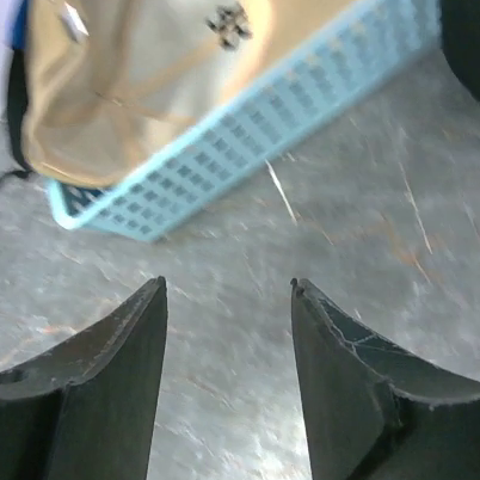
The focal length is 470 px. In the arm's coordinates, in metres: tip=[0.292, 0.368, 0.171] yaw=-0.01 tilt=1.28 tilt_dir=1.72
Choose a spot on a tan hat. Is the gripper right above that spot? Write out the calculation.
Tan hat: at (131, 34)
Where the gripper would land: (350, 348)
Gap right in the picture ≈ -0.149 m
Gap up in the picture ≈ 0.262 m
Picture right, in the arm's axes = (cos(yaw), sin(yaw)) = (cos(-0.01), sin(-0.01)) = (1.000, -0.010)
Picture up, in the arm's axes = (-sin(yaw), cos(yaw)) = (0.010, 1.000)
Move = gap right × picture right + gap up × picture up = -0.149 × (1.000, -0.010) + 0.262 × (0.010, 1.000) = (-0.146, 0.263) m
Target = tip + move = (0.292, 0.368) + (-0.146, 0.263) = (0.146, 0.631) m
Distance to move = √((-0.146)² + 0.263²) = 0.301 m
Lined up (within 0.02 m)? 0.301 ≥ 0.02, so no
